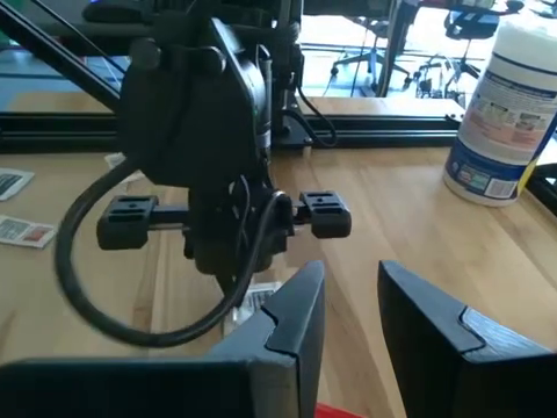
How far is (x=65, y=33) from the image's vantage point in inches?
24.52

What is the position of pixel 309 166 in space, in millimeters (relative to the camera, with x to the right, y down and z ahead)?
(44, -59, 520)

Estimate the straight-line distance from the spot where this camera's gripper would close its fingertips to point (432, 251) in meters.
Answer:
0.333

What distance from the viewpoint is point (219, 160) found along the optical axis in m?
0.183

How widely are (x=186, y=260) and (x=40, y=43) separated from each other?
283 mm

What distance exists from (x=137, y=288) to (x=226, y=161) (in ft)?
0.714

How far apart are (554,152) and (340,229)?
2.833 metres

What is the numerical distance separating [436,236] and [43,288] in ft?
1.301

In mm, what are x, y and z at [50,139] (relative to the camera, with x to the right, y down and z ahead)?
(-283, -87, 503)

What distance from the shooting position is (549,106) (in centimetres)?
37.5

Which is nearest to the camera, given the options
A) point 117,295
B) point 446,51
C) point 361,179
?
point 117,295

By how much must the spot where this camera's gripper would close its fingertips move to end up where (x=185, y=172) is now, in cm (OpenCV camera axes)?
(-6.7, -3.6, 7.9)

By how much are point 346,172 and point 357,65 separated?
2762 millimetres

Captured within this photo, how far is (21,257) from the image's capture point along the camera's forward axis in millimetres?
374

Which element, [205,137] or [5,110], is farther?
[5,110]

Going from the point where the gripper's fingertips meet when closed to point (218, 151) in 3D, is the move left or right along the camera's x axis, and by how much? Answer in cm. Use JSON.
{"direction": "left", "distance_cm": 5.1}

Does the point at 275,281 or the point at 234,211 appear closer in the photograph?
the point at 234,211

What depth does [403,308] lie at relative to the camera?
7.9 cm

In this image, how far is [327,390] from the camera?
0.930 ft

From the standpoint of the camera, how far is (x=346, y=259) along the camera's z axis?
38.9 cm

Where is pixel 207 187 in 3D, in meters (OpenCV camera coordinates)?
(-0.034, -0.011, 0.189)

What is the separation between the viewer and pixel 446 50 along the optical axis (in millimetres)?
3104

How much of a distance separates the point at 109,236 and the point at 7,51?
3351 millimetres

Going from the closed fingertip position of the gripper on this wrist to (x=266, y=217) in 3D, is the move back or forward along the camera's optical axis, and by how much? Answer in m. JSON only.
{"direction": "forward", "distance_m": 0.118}

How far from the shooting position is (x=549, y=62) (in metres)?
0.353

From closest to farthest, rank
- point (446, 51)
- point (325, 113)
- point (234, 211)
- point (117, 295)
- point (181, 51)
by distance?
point (181, 51)
point (234, 211)
point (117, 295)
point (325, 113)
point (446, 51)

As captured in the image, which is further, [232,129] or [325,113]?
[325,113]
